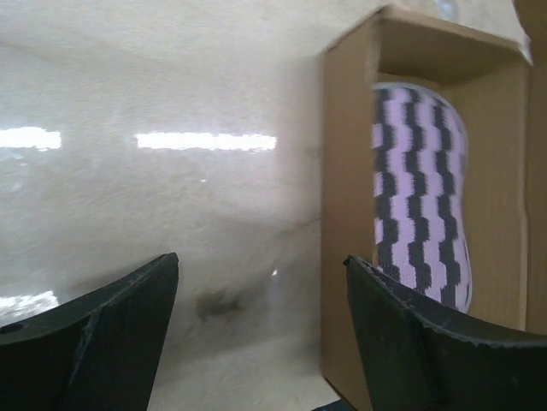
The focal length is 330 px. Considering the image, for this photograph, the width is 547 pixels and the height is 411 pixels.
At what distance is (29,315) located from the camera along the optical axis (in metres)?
0.13

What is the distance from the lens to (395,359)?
9.0 centimetres

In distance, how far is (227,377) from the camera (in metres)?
0.16

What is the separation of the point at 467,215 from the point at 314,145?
0.346ft

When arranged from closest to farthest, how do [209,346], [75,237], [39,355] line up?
[39,355]
[75,237]
[209,346]

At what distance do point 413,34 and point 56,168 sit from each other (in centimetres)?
17.0

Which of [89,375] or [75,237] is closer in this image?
[89,375]

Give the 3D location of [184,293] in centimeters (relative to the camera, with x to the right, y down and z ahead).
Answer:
(-4.3, 3.9, 15.2)

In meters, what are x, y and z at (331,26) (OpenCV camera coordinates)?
(0.029, -0.099, 0.182)

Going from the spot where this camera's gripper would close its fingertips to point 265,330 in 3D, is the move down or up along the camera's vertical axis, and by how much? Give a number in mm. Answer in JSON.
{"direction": "down", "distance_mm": 38}

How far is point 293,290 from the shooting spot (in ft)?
0.58

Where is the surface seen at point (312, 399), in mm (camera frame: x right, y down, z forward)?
(18, 105, 183)

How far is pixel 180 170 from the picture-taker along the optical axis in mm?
150

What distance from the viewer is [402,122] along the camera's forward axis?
0.18 m

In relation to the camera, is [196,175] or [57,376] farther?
[196,175]

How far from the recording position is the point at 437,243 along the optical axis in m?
0.18

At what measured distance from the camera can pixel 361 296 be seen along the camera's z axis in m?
0.12

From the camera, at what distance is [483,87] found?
195 mm

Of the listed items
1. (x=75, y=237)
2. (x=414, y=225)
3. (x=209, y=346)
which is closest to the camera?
(x=75, y=237)

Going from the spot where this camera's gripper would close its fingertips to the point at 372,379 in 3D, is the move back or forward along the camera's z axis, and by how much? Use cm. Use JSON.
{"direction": "back", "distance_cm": 3.7}

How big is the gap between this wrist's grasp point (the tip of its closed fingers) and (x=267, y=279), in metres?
0.03

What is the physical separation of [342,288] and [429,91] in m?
0.13

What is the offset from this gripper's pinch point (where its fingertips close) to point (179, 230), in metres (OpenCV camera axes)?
(-0.037, -0.014, 0.003)

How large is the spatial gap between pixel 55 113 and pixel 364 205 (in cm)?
13.2

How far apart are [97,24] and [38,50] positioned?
25 mm

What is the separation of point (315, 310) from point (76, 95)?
0.497 ft

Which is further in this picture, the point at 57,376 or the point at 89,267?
the point at 89,267
